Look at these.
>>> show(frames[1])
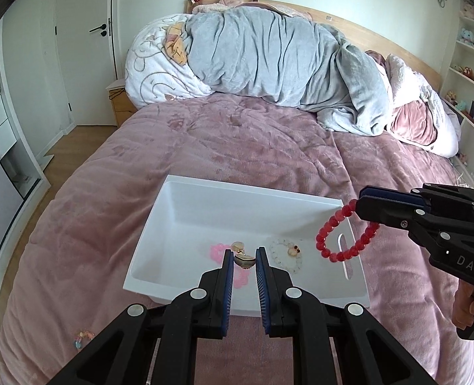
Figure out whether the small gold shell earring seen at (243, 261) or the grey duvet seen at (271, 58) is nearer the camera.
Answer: the small gold shell earring
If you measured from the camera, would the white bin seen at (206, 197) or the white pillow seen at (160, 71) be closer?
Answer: the white bin
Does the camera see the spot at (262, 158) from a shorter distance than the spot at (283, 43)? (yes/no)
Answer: yes
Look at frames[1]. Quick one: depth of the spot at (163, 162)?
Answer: approx. 44.7 cm
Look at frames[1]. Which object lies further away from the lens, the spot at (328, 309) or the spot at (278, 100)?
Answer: the spot at (278, 100)
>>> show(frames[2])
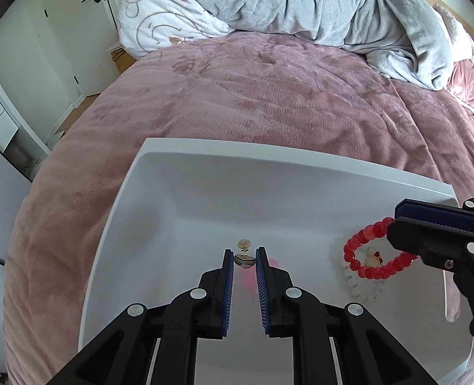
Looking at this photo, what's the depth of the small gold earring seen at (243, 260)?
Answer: approx. 12.0 cm
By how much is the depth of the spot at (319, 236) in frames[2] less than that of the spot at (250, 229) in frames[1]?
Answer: 16.1 cm
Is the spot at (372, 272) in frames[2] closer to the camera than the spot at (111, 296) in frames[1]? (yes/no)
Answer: yes
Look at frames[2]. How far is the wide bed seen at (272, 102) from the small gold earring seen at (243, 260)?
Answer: approx. 26.9 cm
